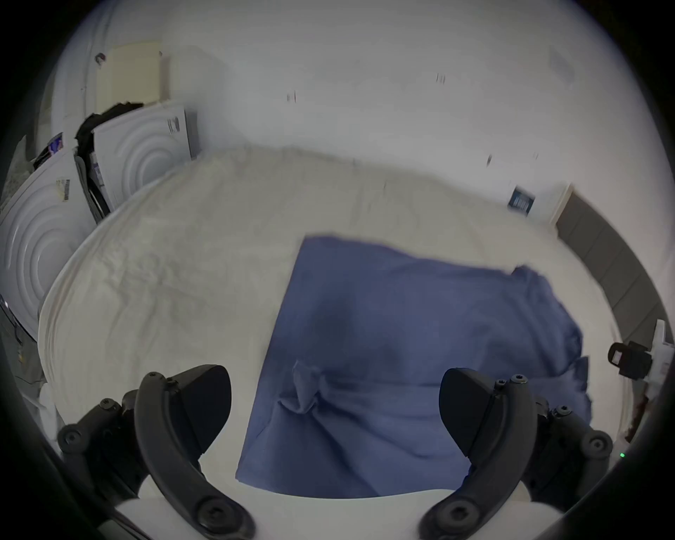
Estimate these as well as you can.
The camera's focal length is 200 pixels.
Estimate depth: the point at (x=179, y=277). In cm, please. 24.6 cm
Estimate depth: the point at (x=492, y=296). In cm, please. 29.1 cm
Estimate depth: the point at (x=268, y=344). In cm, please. 20.7 cm
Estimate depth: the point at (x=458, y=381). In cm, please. 7.2 cm
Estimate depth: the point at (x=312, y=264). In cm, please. 29.7 cm
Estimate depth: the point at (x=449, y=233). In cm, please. 42.8 cm
